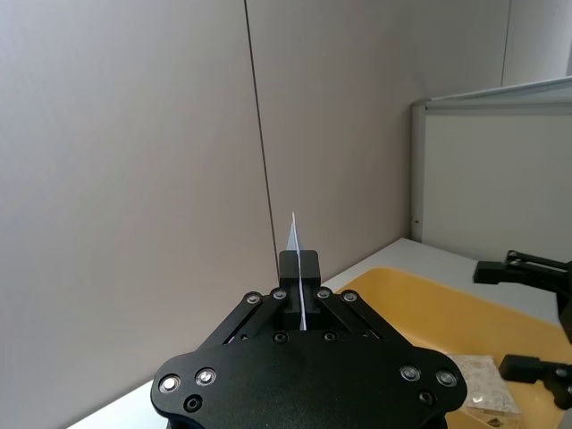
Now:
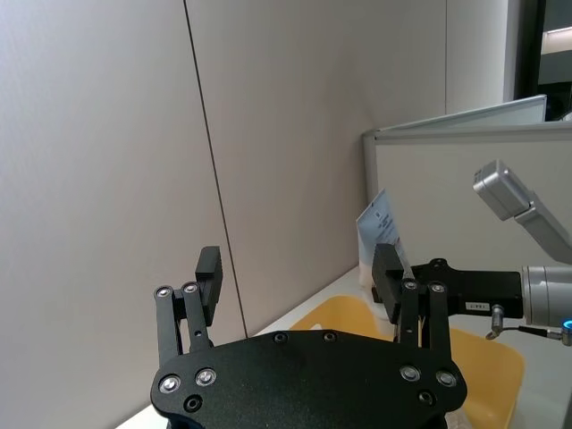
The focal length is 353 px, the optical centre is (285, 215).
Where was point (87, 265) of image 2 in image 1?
[136, 219]
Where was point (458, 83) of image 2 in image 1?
[518, 53]
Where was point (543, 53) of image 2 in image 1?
out of view
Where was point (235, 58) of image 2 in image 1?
[287, 14]
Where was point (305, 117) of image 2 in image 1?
[354, 82]
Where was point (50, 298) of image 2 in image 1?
[102, 249]
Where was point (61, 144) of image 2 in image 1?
[115, 96]
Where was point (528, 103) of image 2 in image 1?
out of view
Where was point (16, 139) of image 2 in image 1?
[74, 89]
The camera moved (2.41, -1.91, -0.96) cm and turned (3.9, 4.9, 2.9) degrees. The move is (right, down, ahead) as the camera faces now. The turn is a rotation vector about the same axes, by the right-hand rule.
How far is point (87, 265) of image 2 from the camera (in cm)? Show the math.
Match in image 1: (136, 219)
Lens distortion: small
With the camera's turn undone = (136, 219) rotated by (-3.9, -4.9, -2.9) degrees = (99, 252)
Disparity in y = 252 - 265 = -13 px
Pixels from centre = 252 - 215 = 37 px
Depth = (focal length * move down - pixels from centre * move ahead) / disparity = (353 * (-1.91) - 37 * (-0.96)) / (-13) = (-674.23 - (-35.52)) / (-13) = -638.71 / (-13) = 49.1 cm
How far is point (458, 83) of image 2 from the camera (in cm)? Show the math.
Match in image 1: (518, 53)
Lens distortion: small
With the camera's turn undone = (518, 53) rotated by (-3.9, -4.9, -2.9) degrees = (464, 78)
Disparity in x = 464 - 458 = 6 px, too small to triangulate
Estimated depth ~ 138.7 cm
